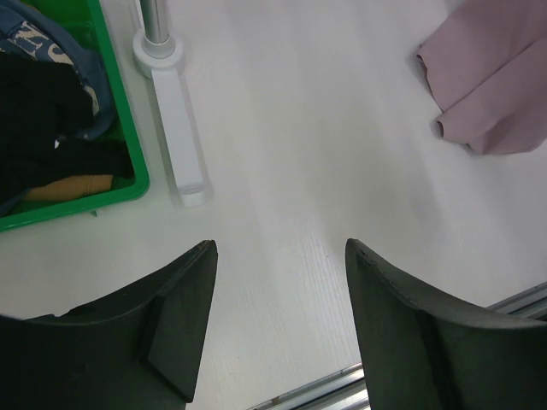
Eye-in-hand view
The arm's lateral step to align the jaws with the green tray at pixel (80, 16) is twenty-three centimetres left.
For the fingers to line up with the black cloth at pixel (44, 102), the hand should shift twenty-one centimetres left.
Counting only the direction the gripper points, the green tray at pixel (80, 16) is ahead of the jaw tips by thirty-two centimetres.
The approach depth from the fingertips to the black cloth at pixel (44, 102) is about seventeen centimetres.
